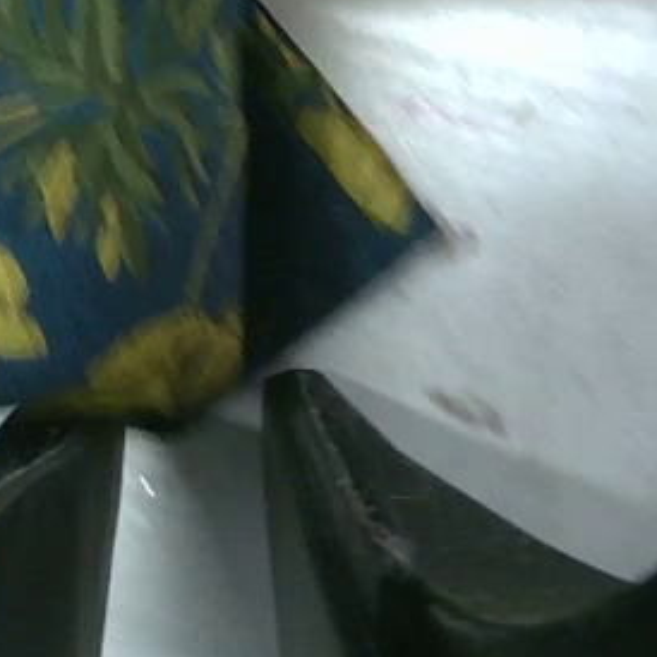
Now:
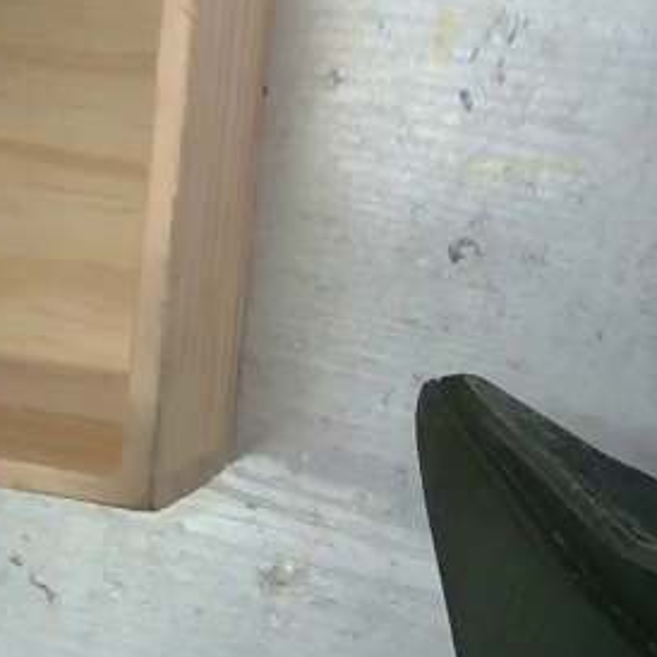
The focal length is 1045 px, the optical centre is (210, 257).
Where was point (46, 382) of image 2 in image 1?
hidden
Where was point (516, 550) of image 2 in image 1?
on the gripper
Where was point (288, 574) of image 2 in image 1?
out of view
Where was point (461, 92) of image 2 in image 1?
out of view
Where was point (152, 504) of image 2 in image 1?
out of view
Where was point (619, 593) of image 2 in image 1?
on the gripper
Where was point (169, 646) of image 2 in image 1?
out of view
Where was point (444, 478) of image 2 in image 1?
on the gripper
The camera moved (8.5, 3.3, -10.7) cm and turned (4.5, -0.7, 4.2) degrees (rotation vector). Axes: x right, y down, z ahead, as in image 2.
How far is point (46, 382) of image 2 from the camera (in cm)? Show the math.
Same point in image 1: hidden, so can't triangulate
Depth ~ 24.7 cm
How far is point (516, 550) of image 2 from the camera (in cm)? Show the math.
Same point in image 1: it moves with the camera, so can't triangulate
Depth ~ 10.6 cm
